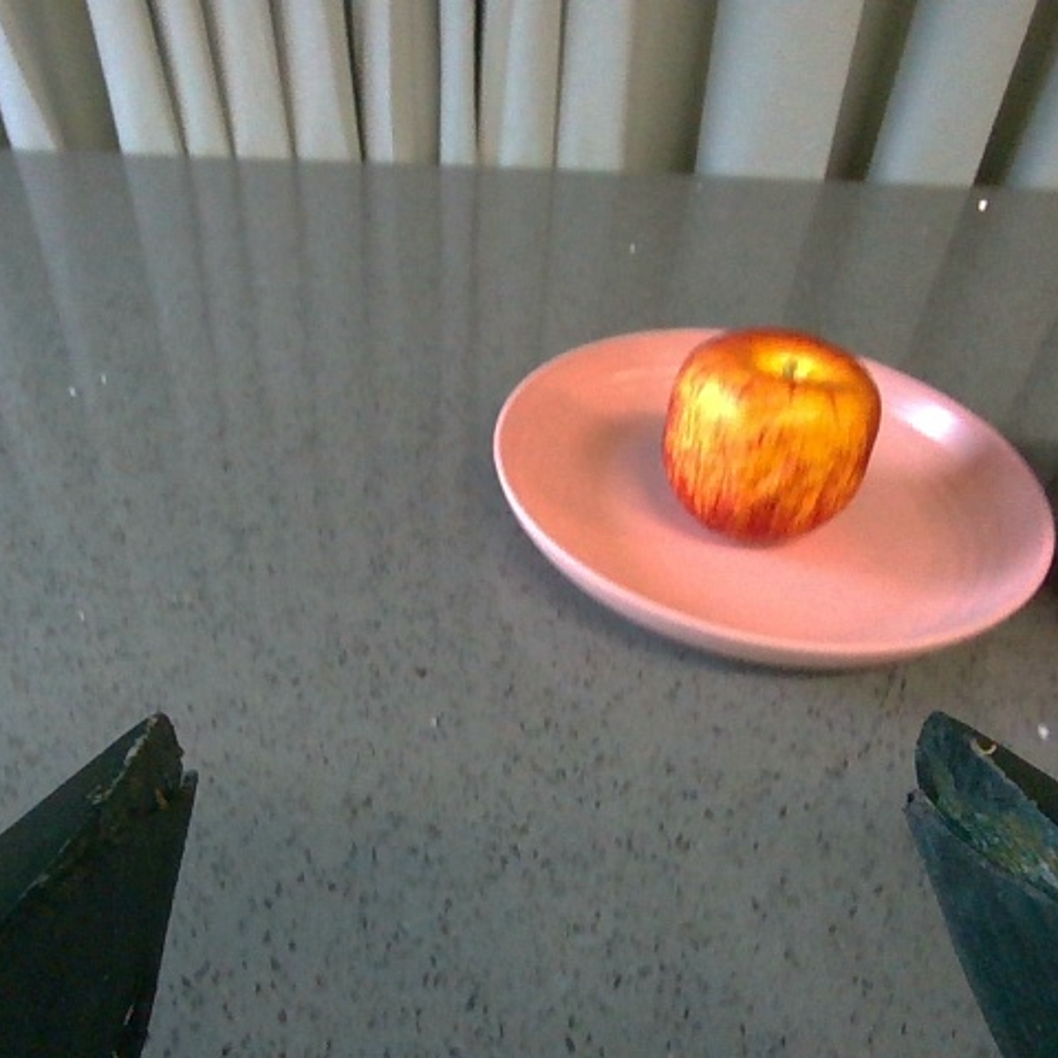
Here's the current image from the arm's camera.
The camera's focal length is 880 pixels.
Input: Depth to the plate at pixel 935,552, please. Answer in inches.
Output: 12.3 in
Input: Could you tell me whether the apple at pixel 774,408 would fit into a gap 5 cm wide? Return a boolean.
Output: false
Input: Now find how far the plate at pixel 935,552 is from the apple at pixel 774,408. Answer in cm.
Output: 9.1 cm
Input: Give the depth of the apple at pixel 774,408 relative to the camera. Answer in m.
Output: 0.276 m
